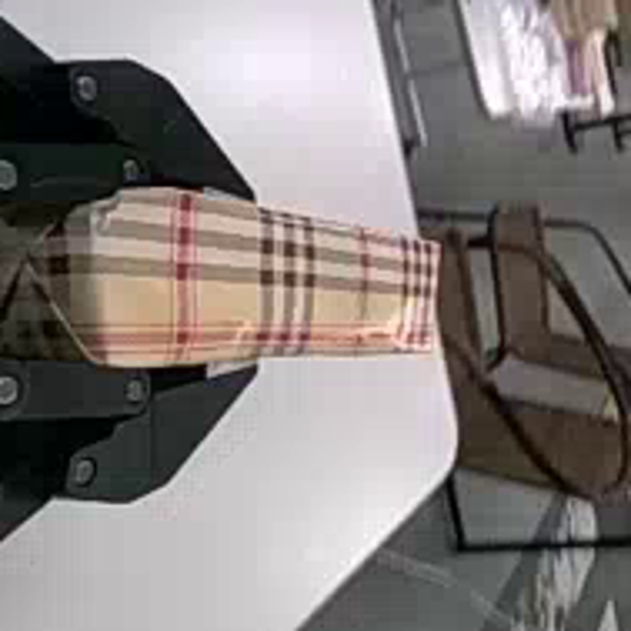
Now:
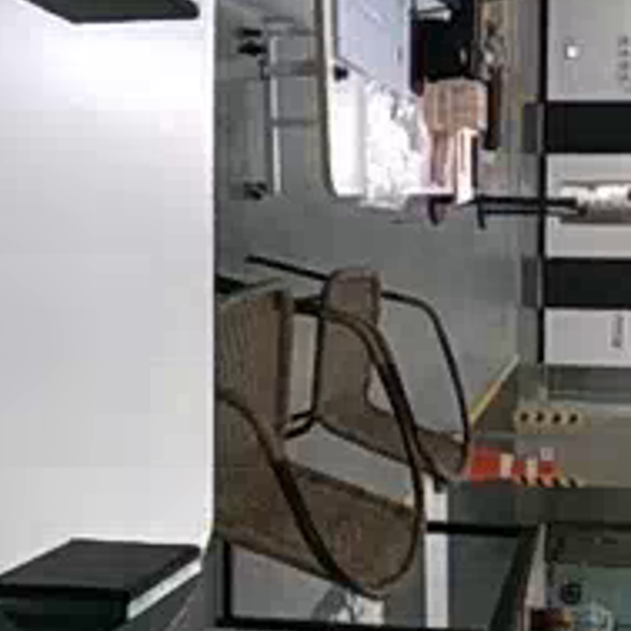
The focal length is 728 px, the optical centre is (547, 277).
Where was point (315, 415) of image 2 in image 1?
[505, 348]
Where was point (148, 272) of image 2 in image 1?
[354, 184]
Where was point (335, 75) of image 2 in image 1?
out of view
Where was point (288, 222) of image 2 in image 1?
[441, 170]
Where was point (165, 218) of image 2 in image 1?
[357, 130]
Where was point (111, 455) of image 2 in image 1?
[361, 363]
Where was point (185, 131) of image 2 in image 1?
[355, 42]
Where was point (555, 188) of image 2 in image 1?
out of view
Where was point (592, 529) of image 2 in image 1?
out of view
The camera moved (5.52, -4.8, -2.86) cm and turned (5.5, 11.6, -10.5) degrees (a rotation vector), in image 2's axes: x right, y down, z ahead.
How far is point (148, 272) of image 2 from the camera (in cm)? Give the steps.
In image 1: (354, 184)
Lens distortion: small
Without the rotation = (354, 184) rotated by (-5.5, -11.6, 10.5) degrees = (204, 200)
Disparity in y = 200 − 272 = -72 px
Pixels from centre = 200 − 277 = -77 px
Depth = (focal length × move down − pixels from centre × move ahead) / disparity = (728 × (-4.8) − (-77) × (-2.86)) / (-72) = (-3494.4 − 220.22) / (-72) = -3714.62 / (-72) = 51.6 cm
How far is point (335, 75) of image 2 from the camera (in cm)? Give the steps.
In image 1: out of view, so can't triangulate
Depth by eye ≈ 111.0 cm
